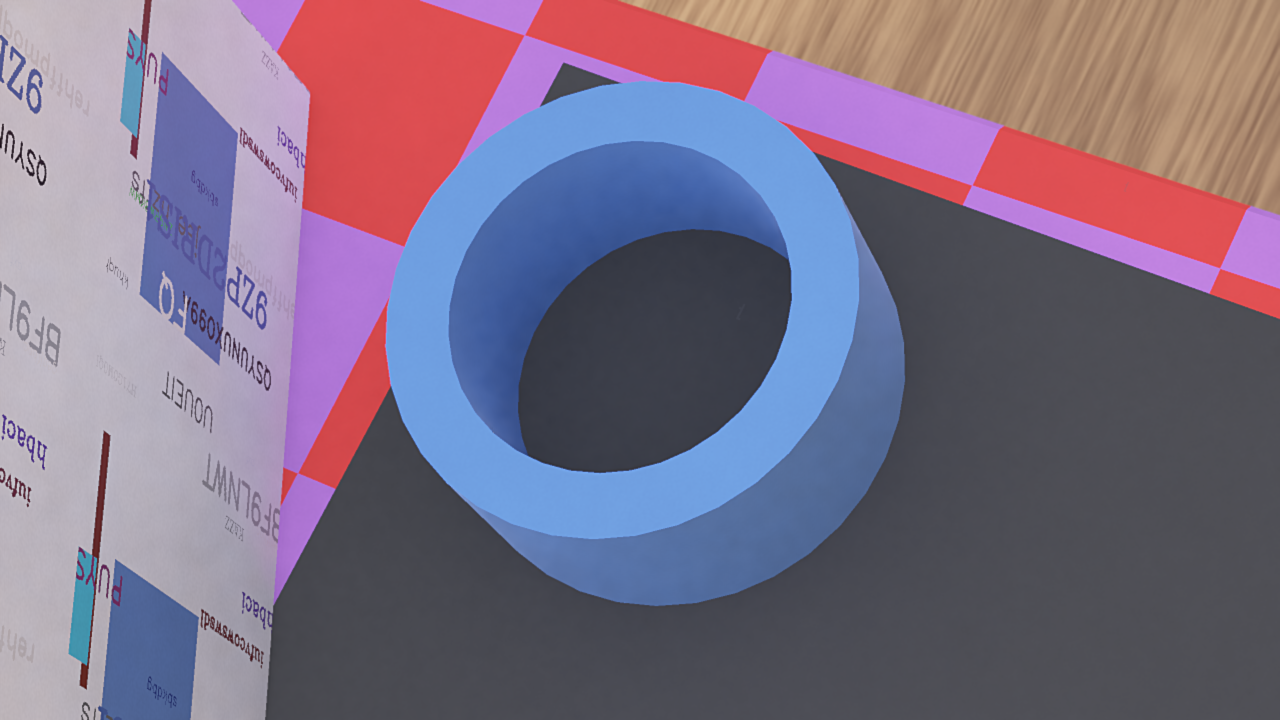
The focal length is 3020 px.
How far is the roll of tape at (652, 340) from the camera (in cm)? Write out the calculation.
Physical size ~ 11.4 cm
Endpoints: (468, 156), (838, 526)
Size in the image = sqrt((838 - 468)**2 + (526 - 156)**2) = 523 px
Depth = focal length * physical size / size in the image = 3020 * 11.4 / 523 = 65.8 cm
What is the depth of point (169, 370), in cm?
64.5
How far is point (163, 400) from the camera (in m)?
0.641
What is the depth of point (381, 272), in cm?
71.5
